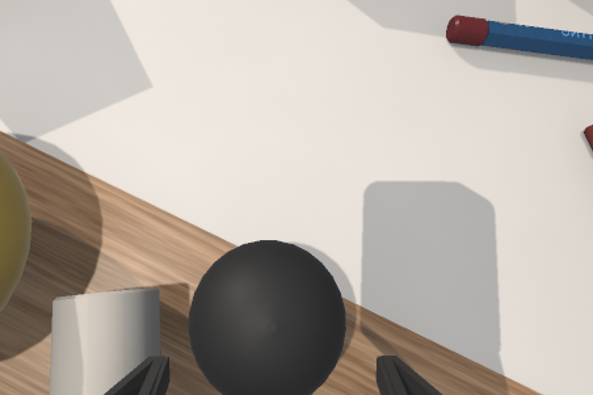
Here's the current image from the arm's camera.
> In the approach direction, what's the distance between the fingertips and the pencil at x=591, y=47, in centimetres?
About 7.1 centimetres
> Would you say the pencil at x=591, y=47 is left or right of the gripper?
Right
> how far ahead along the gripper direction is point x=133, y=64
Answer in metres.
About 0.068 metres
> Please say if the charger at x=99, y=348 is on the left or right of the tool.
Left
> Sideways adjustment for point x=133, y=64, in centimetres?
Left by 4.9 centimetres
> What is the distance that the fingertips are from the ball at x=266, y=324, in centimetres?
About 1.4 centimetres
